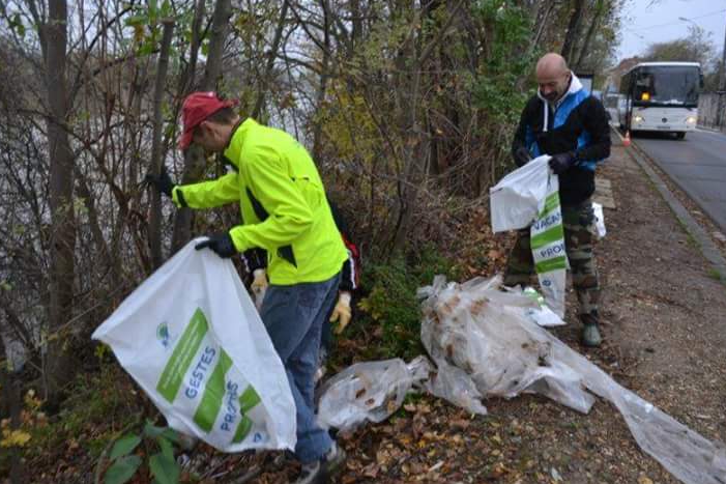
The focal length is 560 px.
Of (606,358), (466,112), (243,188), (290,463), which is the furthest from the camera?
(466,112)

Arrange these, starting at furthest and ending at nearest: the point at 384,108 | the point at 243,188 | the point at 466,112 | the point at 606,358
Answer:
the point at 466,112 → the point at 384,108 → the point at 606,358 → the point at 243,188

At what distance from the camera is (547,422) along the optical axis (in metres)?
2.87

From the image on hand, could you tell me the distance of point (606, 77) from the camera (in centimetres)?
3507

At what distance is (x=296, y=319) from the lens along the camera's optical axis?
2453 millimetres

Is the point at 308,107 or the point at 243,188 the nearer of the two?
the point at 243,188

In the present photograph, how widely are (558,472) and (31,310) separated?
3210mm

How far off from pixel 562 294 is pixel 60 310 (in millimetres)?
3116

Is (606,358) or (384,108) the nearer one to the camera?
(606,358)

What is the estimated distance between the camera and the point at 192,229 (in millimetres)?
3329

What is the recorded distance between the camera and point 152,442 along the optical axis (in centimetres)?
274

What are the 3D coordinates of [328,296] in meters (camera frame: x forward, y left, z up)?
(2.64, 0.16, -0.26)

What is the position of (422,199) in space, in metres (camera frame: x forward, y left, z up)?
(4.64, -0.49, 0.35)

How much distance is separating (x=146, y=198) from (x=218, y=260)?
36.0 inches

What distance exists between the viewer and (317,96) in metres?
4.07

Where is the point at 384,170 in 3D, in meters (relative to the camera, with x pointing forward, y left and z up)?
(4.19, -0.16, 0.53)

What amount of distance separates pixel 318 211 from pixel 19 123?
2.12 metres

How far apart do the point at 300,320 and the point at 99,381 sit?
1.54 metres

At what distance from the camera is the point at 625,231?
637 cm

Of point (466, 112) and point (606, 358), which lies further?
point (466, 112)

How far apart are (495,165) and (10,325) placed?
17.9ft

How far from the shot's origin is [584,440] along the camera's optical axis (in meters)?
2.74

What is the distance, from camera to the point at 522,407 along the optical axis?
2.99m
